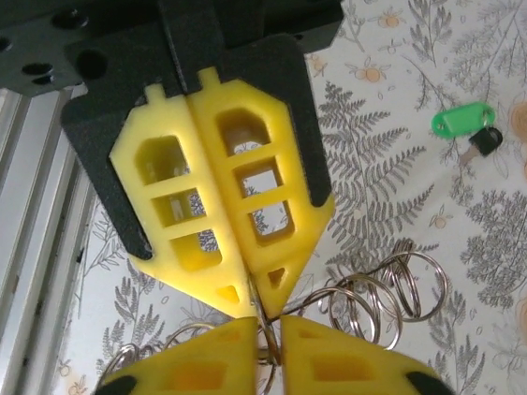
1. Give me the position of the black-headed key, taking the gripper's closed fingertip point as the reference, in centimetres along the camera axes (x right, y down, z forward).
16.5, -7.7, 17.6
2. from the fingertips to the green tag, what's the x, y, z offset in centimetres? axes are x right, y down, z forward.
15.2, -9.2, 17.8
